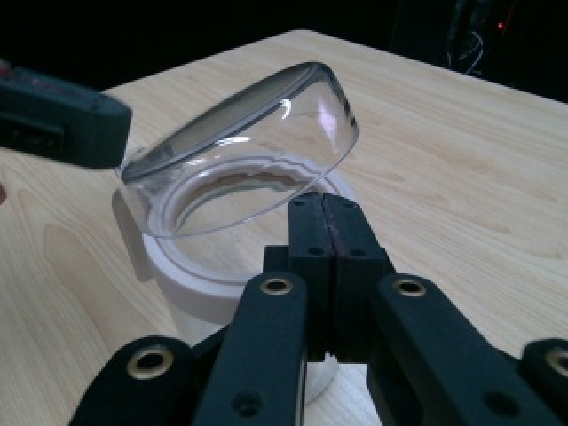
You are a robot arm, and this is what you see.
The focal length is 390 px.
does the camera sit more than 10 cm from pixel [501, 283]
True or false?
true
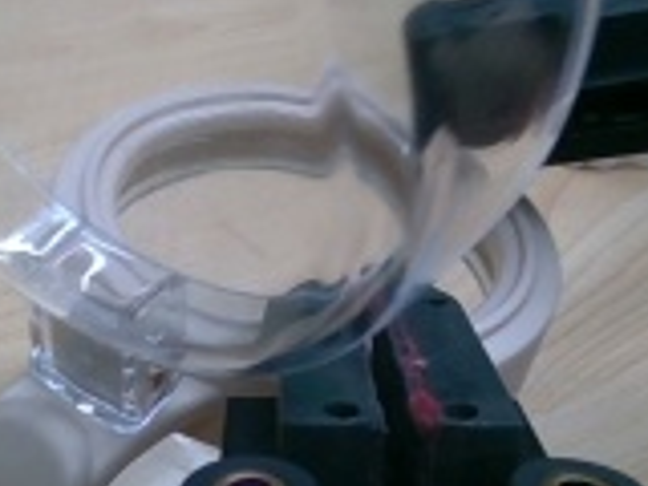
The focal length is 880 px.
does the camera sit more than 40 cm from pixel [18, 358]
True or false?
false
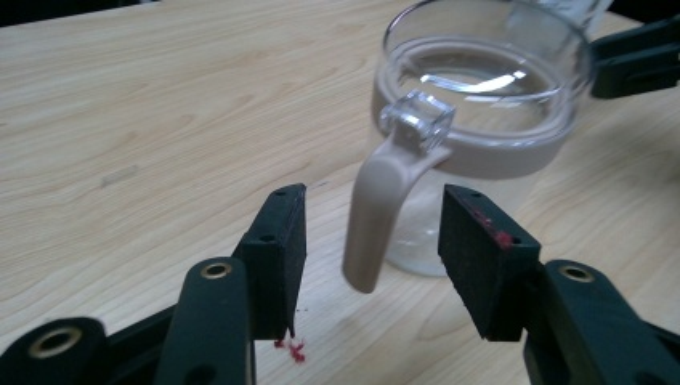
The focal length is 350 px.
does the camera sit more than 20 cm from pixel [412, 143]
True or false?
false
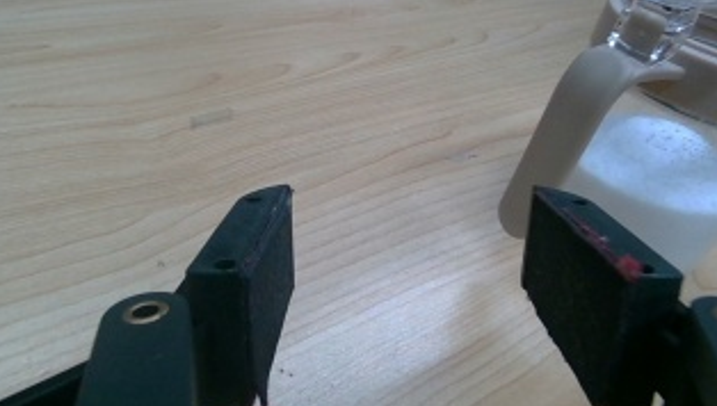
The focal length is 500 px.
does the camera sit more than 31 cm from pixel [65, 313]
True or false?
false
